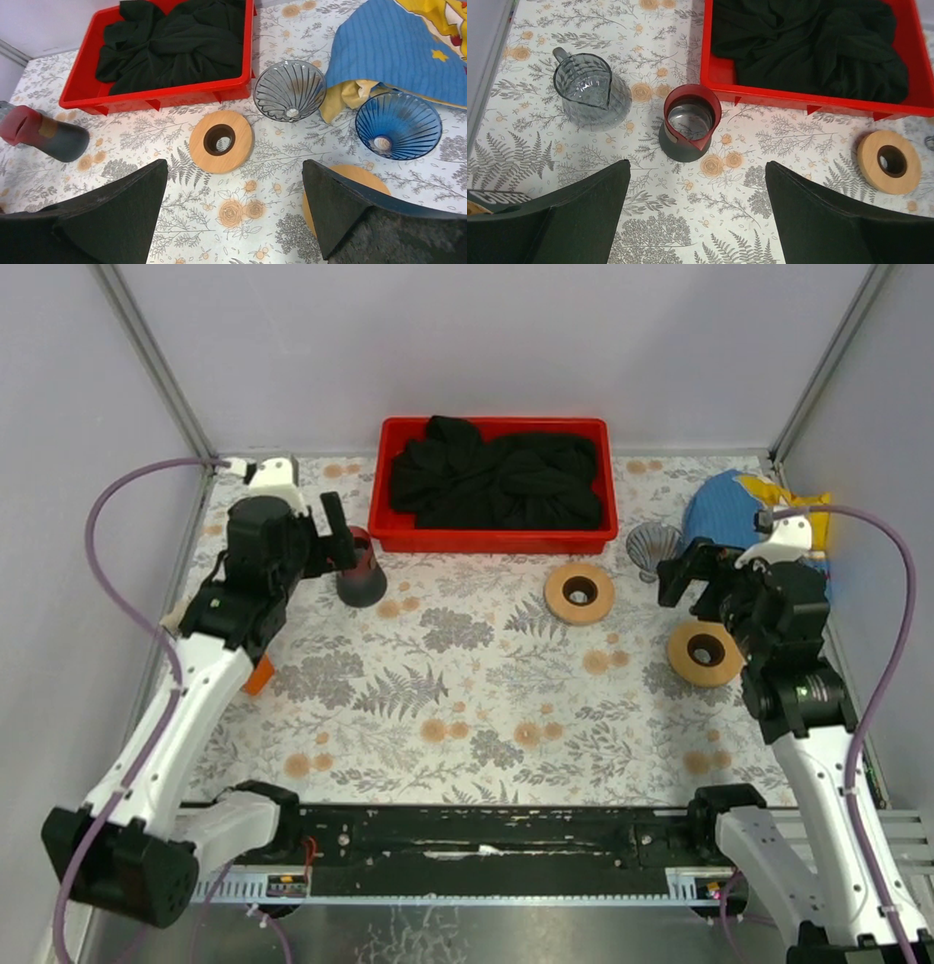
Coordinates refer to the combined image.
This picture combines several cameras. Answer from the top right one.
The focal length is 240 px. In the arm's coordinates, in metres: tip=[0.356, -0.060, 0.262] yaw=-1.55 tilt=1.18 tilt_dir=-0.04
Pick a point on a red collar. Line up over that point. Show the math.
Red collar: pixel (690, 129)
Going straight down, the gripper lands at: (678, 191)
Offset right in the picture: about 0.018 m
Offset up in the picture: about 0.108 m
Picture right, in the arm's axes = (cos(yaw), sin(yaw)) = (cos(-1.55), sin(-1.55)) = (0.021, -1.000)
Picture up, in the arm's axes = (-sin(yaw), cos(yaw)) = (1.000, 0.021)
Move = offset right * picture right + offset up * picture up = 0.018 * (0.021, -1.000) + 0.108 * (1.000, 0.021) = (0.108, -0.016) m
Target = tip + move = (0.356, -0.060) + (0.108, -0.016) = (0.464, -0.076) m
Length of the move = sqrt(0.108^2 + (-0.016)^2) = 0.109 m
Lined up before moving (within 0.02 m)? 0.109 >= 0.02, so no
